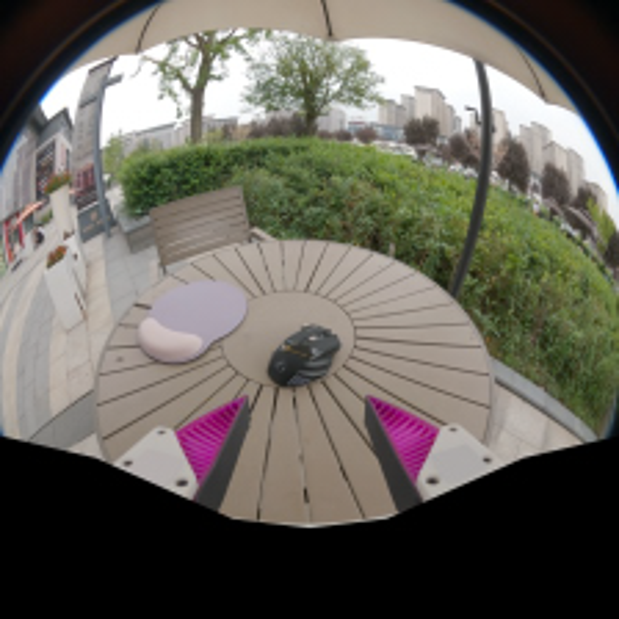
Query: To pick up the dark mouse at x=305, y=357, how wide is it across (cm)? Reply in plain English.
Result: The real-world width of the dark mouse at x=305, y=357 is close to 8.0 centimeters.
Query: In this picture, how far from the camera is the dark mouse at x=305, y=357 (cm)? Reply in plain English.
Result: The camera depth at the dark mouse at x=305, y=357 is 35.5 centimeters.
